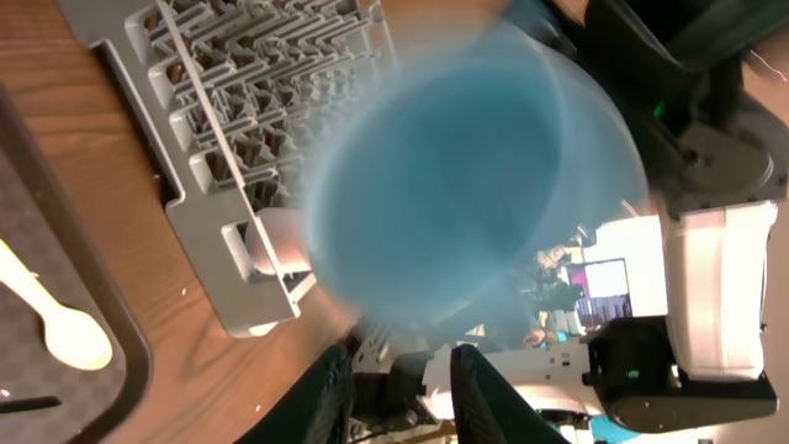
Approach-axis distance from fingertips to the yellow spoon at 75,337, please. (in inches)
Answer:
Around 6.4 inches.
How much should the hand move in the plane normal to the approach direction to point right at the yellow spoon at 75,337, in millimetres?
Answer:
Left 245 millimetres; down 140 millimetres.
